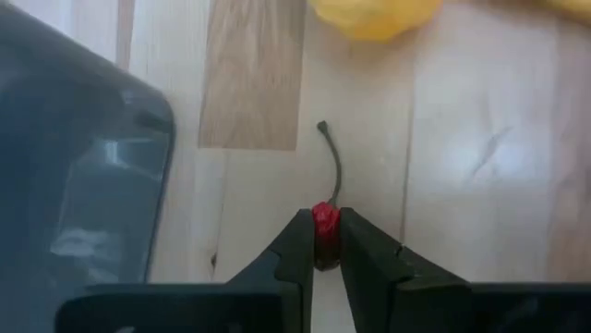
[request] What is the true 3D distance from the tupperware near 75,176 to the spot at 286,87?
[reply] about 126 millimeters
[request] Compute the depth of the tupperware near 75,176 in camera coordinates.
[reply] about 160 millimeters
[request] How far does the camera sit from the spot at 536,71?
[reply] about 100 millimeters
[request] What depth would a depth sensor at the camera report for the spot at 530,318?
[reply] about 36 millimeters
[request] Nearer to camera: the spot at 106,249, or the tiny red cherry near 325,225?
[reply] the tiny red cherry near 325,225
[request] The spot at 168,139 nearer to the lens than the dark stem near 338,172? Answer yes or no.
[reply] no
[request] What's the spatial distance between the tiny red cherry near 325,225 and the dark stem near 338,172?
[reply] about 24 millimeters
